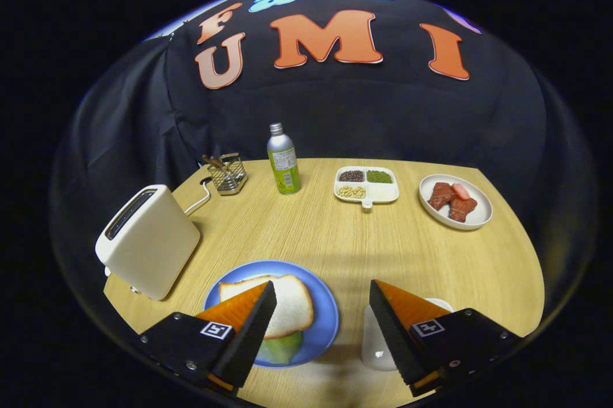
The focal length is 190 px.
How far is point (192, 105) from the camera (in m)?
0.658
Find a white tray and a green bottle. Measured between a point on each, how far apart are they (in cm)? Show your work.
White tray: pixel (383, 193), depth: about 43.6 cm
Green bottle: pixel (280, 148), depth: about 39.7 cm
Gap across the image: about 26.4 cm
Depth gap = 43.6 - 39.7 = 3.9 cm
Total distance = sqrt(gap across the image^2 + depth gap^2) = sqrt(26.4^2 + 3.9^2) = 26.7 cm
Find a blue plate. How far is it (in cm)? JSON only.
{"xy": [319, 337], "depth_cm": 19.4}
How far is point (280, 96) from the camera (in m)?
0.565
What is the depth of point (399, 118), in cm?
53.2
